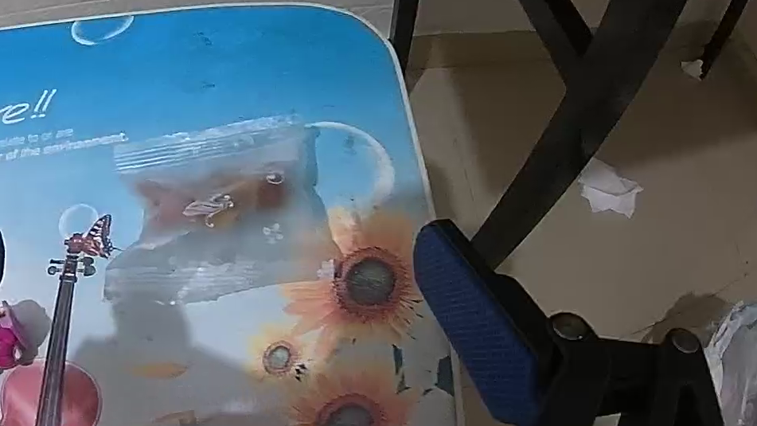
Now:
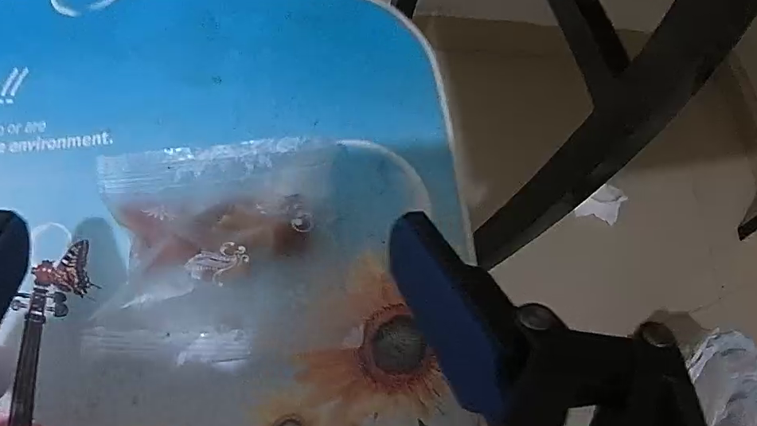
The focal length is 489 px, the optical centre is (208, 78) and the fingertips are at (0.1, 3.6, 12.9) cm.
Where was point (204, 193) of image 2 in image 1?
[201, 166]
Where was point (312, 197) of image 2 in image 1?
[285, 161]
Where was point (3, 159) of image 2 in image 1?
[37, 160]
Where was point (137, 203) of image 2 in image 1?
[146, 176]
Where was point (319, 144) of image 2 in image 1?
[291, 122]
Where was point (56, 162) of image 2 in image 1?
[81, 158]
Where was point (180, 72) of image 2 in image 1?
[179, 78]
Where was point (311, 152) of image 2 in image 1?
[285, 128]
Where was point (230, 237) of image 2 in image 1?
[219, 191]
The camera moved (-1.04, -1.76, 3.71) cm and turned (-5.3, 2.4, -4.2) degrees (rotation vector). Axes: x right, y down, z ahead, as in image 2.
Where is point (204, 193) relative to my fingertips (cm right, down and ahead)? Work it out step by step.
Match in image 1: (201, 166)
Lens distortion: small
Corrected for the turn = (201, 166) rotated by (5.3, -2.4, 4.2) degrees = (176, 119)
Disparity in y = 119 - 193 = -74 px
Pixels from centre = 119 - 78 = 41 px
Depth = (focal length * move down - pixels from centre * move ahead) / disparity = (489 * (-1.76) - 41 * 3.71) / (-74) = (-860.64 - 152.11) / (-74) = -1012.75 / (-74) = 13.7 cm
Right of the camera = (x - centre x) * depth / focal length = (204 - 208) * 13.7 / 489 = -0.1 cm
Down from the camera = (y - centre y) * depth / focal length = (193 - 78) * 13.7 / 489 = 3.2 cm
Offset = (right, down, depth) - fingertips = (-0.1, 3.2, 13.7) - (0.1, 3.6, 12.9) = (-0.2, -0.4, 0.8) cm
Between the fingers? maybe
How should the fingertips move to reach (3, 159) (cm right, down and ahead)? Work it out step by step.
Match in image 1: (37, 160)
Lens distortion: large, but it has little effect on this depth
Corrected for the turn = (37, 160) rotated by (5.3, -2.4, 4.2) degrees = (12, 102)
Disparity in y = 102 - 159 = -57 px
Pixels from centre = 102 - 78 = 24 px
Depth = (focal length * move down - pixels from centre * move ahead) / disparity = (489 * (-1.76) - 24 * 3.71) / (-57) = (-860.64 - 89.04) / (-57) = -949.68 / (-57) = 16.7 cm
Right of the camera ≈ -7.5 cm
Down from the camera ≈ 3.0 cm
Offset = (right, down, depth) - fingertips = (-7.5, 3.0, 16.7) - (0.1, 3.6, 12.9) = (-7.6, -0.6, 3.8) cm
Between the fingers? no
